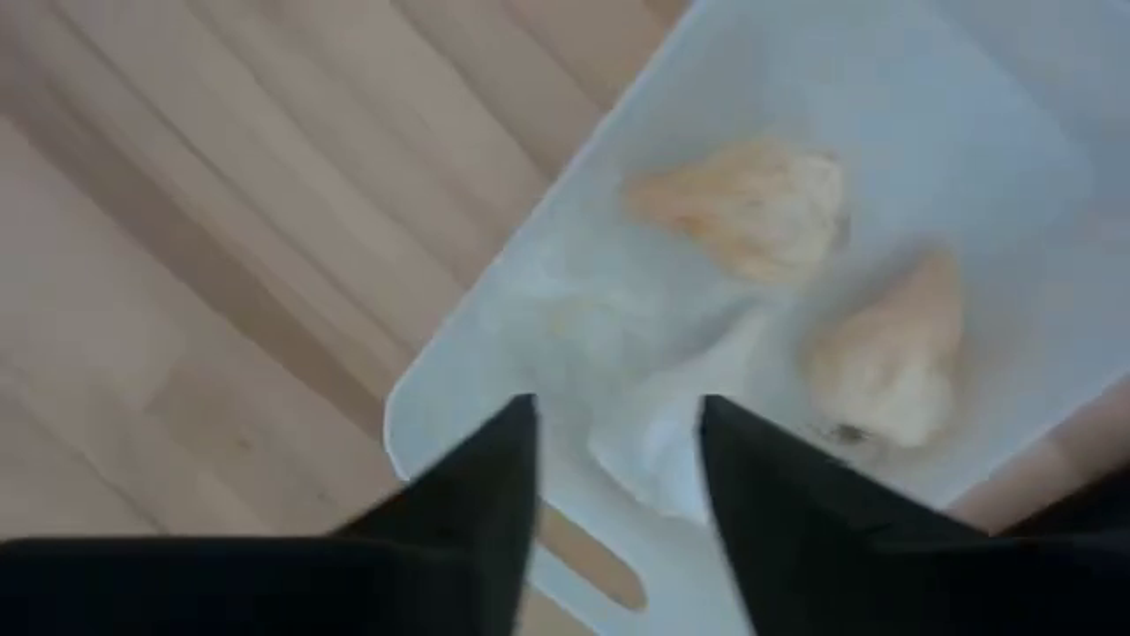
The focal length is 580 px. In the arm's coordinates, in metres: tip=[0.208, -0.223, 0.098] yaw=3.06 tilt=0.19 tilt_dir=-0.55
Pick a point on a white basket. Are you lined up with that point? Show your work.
White basket: at (959, 94)
Spot straight below the gripper: (648, 305)
Offset right in the image ≈ 0.091 m
Offset up in the image ≈ 0.068 m
Image right, in the arm's axes = (cos(yaw), sin(yaw)) = (cos(3.06), sin(3.06)) = (-0.997, 0.082)
Image up, in the arm's axes = (-sin(yaw), cos(yaw)) = (-0.082, -0.997)
Move = offset right × image right + offset up × image up = 0.091 × (-0.997, 0.082) + 0.068 × (-0.082, -0.997) = (-0.096, -0.060) m
Target = tip + move = (0.208, -0.223) + (-0.096, -0.060) = (0.112, -0.283) m
Length of the move = √((-0.096)² + (-0.060)²) = 0.113 m
Lined up (within 0.02 m)? 0.113 ≥ 0.02, so no
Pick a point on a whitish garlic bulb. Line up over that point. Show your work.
Whitish garlic bulb: at (880, 363)
Spot straight below the gripper: (648, 305)
Offset right in the image ≈ 0.068 m
Offset up in the image ≈ -0.008 m
Image right, in the arm's axes = (cos(yaw), sin(yaw)) = (cos(3.06), sin(3.06)) = (-0.997, 0.082)
Image up, in the arm's axes = (-sin(yaw), cos(yaw)) = (-0.082, -0.997)
Move = offset right × image right + offset up × image up = 0.068 × (-0.997, 0.082) + (-0.008) × (-0.082, -0.997) = (-0.067, 0.014) m
Target = tip + move = (0.208, -0.223) + (-0.067, 0.014) = (0.141, -0.209) m
Length of the move = √((-0.067)² + 0.014²) = 0.068 m
Lined up before the move (within 0.02 m)? 0.068 ≥ 0.02, so no
